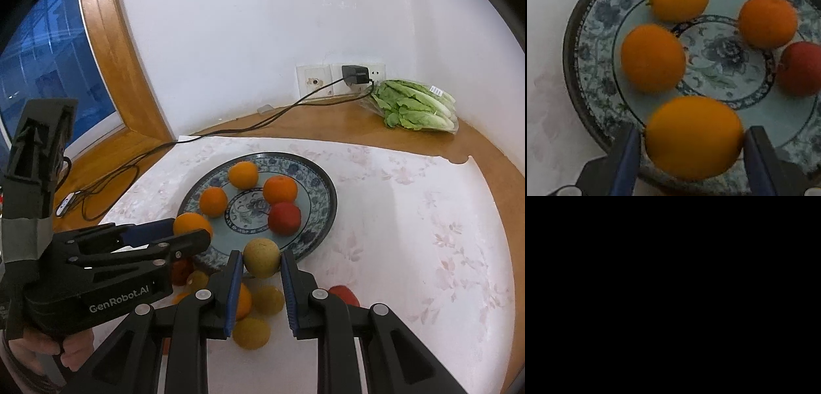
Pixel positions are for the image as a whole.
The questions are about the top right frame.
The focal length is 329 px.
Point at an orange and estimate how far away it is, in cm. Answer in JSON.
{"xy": [694, 136], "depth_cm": 11.2}
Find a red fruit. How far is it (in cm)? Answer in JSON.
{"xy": [805, 69], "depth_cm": 16.8}
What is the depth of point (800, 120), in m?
0.17
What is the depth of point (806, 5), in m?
0.22
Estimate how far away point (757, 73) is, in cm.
18.7
